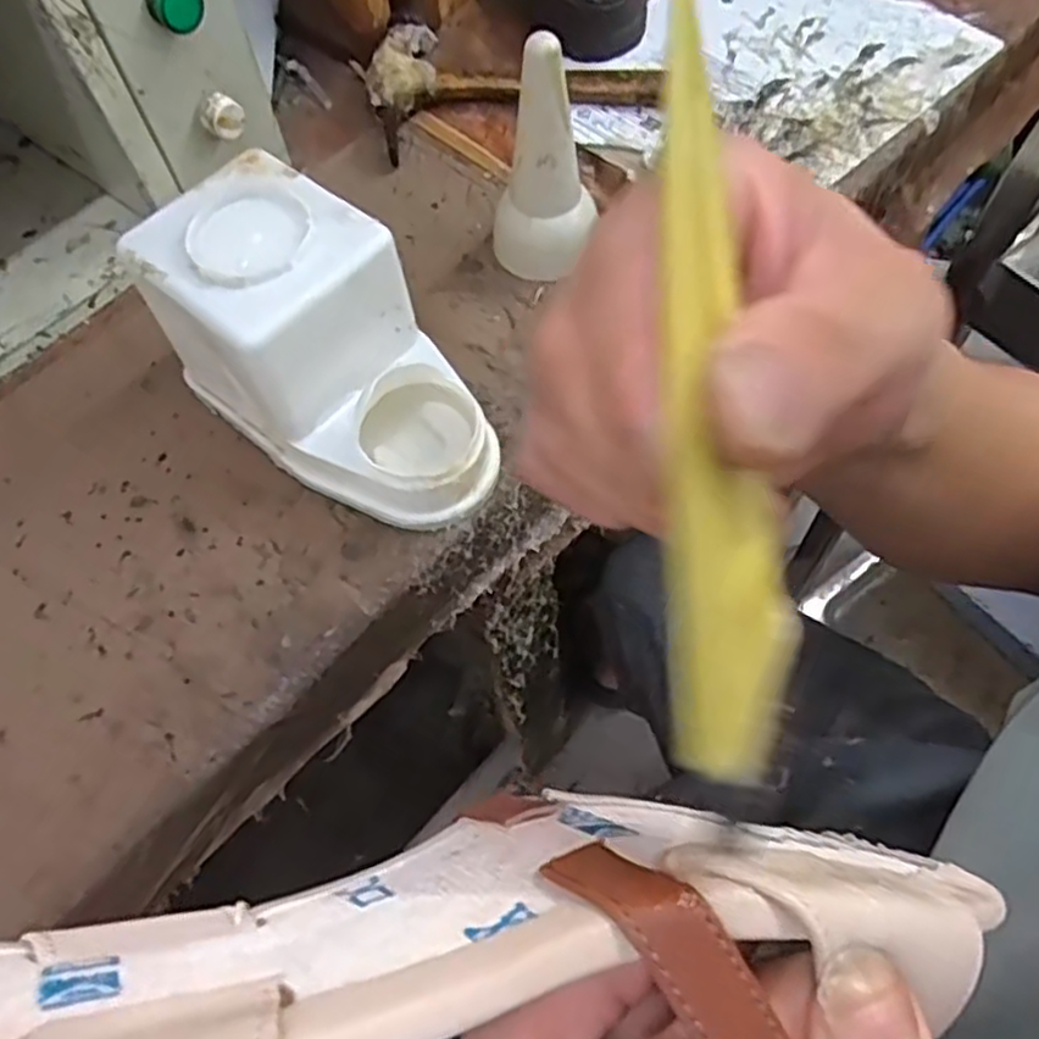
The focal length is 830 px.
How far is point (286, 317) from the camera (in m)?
0.394
